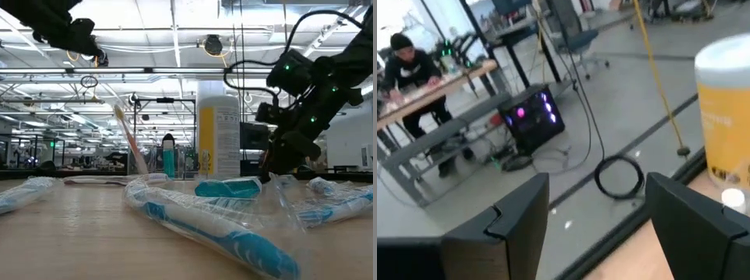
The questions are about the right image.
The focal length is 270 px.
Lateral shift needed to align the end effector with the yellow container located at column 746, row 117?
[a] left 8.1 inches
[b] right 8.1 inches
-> [b]
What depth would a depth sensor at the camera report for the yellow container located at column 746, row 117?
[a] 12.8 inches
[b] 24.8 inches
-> [a]
